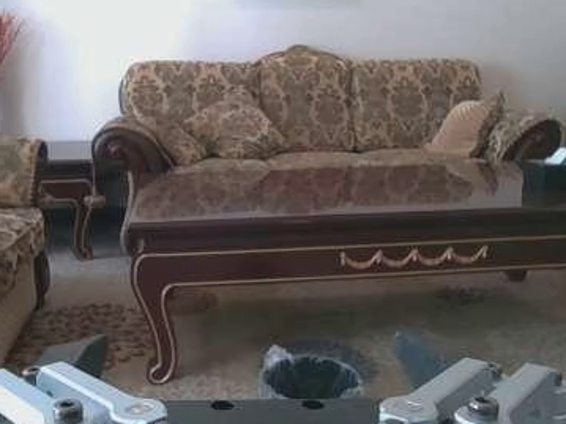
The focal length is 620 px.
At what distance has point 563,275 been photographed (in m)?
2.857

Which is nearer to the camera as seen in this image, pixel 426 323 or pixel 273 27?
pixel 426 323

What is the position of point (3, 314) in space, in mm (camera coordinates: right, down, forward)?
(-856, 316, 1834)

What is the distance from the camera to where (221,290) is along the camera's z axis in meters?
2.604

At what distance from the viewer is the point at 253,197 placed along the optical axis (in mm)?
2032

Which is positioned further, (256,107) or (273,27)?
(273,27)

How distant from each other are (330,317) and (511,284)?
86.9 cm

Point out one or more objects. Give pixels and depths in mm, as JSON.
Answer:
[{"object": "table", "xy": [393, 230], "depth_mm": 1866}, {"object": "bin", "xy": [312, 372], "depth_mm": 1470}]

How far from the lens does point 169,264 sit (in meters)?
1.767

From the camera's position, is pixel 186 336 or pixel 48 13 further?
pixel 48 13

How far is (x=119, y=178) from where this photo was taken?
11.276 ft

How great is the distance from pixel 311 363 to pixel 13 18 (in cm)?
293.0

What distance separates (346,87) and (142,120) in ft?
4.049

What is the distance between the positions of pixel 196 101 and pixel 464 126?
4.694 ft

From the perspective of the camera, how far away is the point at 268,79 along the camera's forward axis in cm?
350.7

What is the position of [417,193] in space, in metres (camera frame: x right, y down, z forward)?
(0.434, -0.062, 2.088)

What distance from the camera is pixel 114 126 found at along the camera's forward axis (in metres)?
2.796

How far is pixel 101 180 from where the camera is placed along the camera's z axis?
3.307m
